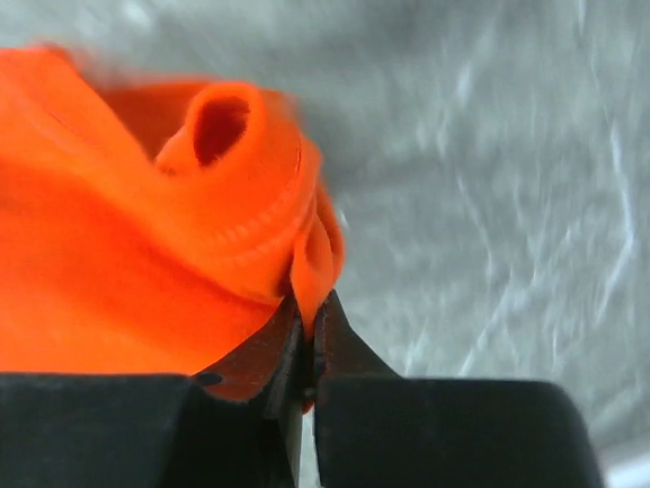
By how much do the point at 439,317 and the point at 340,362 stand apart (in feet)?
0.876

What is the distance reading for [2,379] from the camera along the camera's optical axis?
3.4 centimetres

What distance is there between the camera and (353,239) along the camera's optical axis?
316 millimetres

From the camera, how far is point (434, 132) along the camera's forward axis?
1.032ft

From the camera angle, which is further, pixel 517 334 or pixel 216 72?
pixel 517 334

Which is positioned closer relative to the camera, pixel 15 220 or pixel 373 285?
pixel 15 220

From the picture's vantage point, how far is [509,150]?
0.325 m

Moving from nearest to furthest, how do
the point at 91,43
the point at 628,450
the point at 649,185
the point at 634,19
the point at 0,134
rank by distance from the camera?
the point at 0,134, the point at 91,43, the point at 634,19, the point at 649,185, the point at 628,450

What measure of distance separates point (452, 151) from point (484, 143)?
2.6cm

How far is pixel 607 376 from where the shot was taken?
36.6cm

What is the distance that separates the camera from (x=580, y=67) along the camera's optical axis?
1.065ft

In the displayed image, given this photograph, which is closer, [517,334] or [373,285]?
[373,285]

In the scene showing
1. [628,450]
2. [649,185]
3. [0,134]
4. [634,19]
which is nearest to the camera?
[0,134]

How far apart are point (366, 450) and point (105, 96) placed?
0.988ft

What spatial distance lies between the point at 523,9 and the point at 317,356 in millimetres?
326

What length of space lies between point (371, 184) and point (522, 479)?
29.0 centimetres

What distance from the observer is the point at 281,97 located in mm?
296

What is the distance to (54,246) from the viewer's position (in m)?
0.247

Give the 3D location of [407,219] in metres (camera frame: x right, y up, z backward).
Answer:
(0.059, 0.018, -0.320)

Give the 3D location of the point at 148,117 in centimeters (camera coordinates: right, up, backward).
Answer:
(-10.5, 7.5, -26.3)

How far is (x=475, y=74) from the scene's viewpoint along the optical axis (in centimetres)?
31.4

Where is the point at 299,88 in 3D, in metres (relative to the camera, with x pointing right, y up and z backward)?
(-0.017, 0.104, -0.296)

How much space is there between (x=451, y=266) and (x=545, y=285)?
0.082m
